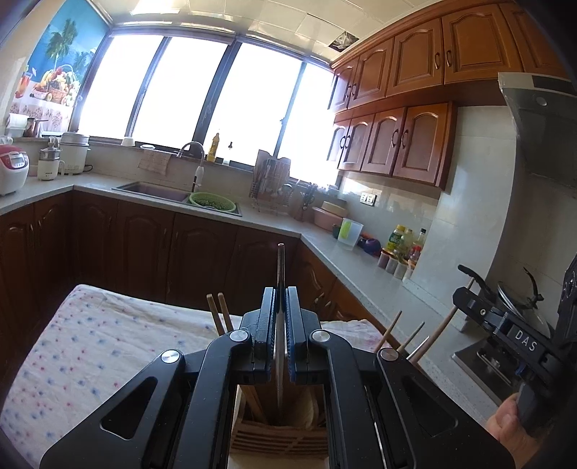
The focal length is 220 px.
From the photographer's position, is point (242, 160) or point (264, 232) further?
point (242, 160)

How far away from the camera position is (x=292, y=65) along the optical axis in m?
1.598

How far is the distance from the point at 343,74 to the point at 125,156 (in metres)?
1.874

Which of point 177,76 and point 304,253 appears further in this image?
point 177,76

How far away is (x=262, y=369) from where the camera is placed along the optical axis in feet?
0.212

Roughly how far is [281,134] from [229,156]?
484 millimetres

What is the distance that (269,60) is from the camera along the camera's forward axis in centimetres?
154.7

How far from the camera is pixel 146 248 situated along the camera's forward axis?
1098mm

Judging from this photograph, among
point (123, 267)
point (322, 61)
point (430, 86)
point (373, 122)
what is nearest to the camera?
point (430, 86)

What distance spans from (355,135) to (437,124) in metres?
0.736

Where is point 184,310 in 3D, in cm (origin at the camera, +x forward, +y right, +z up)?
(43.4, -20.2, -15.9)

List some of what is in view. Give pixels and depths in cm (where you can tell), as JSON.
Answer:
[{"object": "white dotted cloth", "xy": [90, 346]}, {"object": "sink", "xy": [155, 189], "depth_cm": 139.2}, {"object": "thin metal utensil", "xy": [280, 325]}, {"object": "wooden utensil holder", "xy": [278, 437]}, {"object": "green colander", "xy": [213, 202], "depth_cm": 134.2}, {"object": "pan", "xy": [519, 299]}]

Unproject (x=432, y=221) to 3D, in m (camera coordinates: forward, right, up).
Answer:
(0.781, 0.662, 0.065)

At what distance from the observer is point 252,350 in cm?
7.4

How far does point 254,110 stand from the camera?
167.7 cm

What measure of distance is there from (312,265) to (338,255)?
0.139 metres

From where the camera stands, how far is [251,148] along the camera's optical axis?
1.765m

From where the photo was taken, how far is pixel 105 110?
130.1 cm
